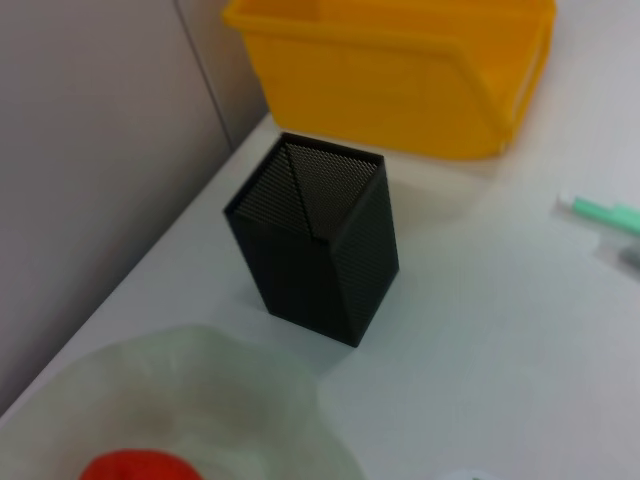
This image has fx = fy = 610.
Which of the spot at pixel (297, 310) and the spot at pixel (418, 208) is at the front, depth-wise? Reply in plain English.
The spot at pixel (297, 310).
how far away is the spot at pixel (360, 279) from the camera in this shot
Report lengths in centimeters. Reply in plain English.
The depth is 37.1 centimeters.
Depth of the spot at pixel (559, 383) from the viewer, in centimeters? Reply in plain English.
Around 36.4 centimeters.
What distance is the spot at pixel (365, 39) from the camera at, in centimeters? Reply in plain English.
Close to 41.9 centimeters.
Length of the straight line joining the spot at pixel (418, 208) and the spot at pixel (594, 424), in centimeters? Reply in plain English.
Somewhere around 19.3 centimeters.
